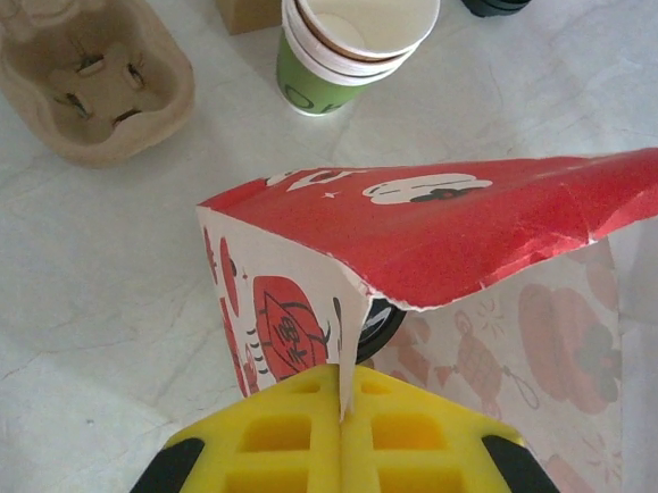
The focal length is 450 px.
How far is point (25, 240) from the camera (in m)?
0.312
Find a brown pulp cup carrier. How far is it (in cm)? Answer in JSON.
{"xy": [86, 64], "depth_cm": 31.8}
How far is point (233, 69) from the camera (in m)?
0.367
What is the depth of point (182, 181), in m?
0.347
